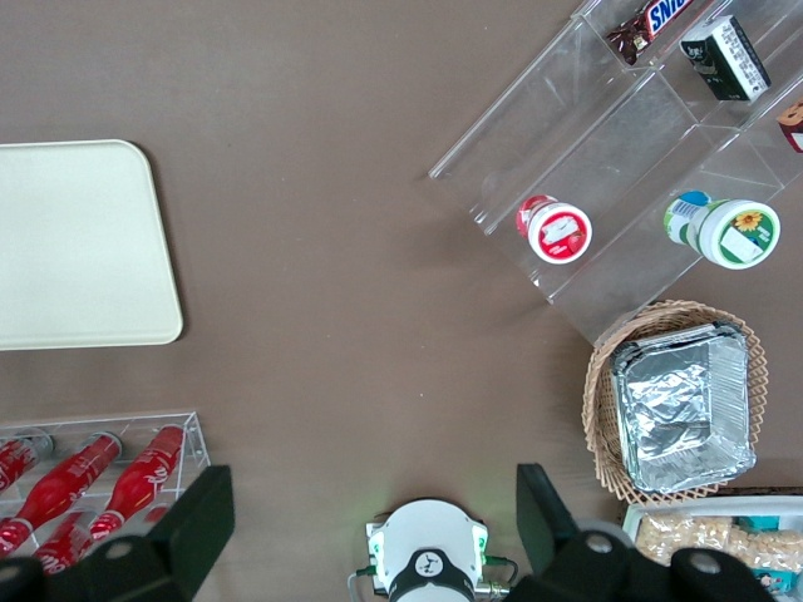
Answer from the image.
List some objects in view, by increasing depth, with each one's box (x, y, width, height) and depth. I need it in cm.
1. clear plastic organizer: [429, 0, 374, 344]; 57.0 cm
2. foil-wrapped package: [611, 321, 144, 173]; 60.6 cm
3. wicker basket: [582, 301, 186, 203]; 65.5 cm

